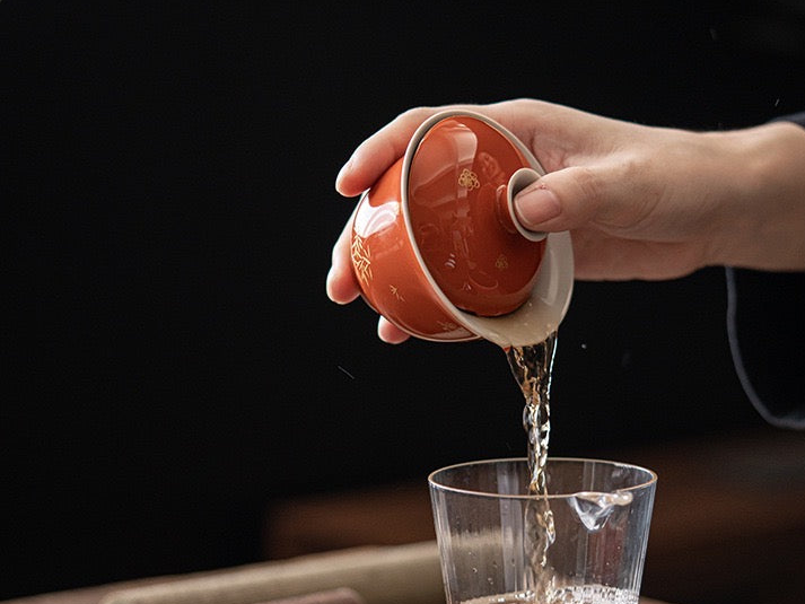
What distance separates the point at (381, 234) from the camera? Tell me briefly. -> From the viewpoint of this photo, the point at (381, 234) is 95.7 cm away.
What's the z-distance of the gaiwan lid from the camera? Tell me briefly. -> The camera sees the gaiwan lid at a depth of 96.3 cm.
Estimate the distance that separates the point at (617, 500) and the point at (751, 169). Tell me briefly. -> As the crow flies, the point at (617, 500) to the point at (751, 169) is 28.4 cm.
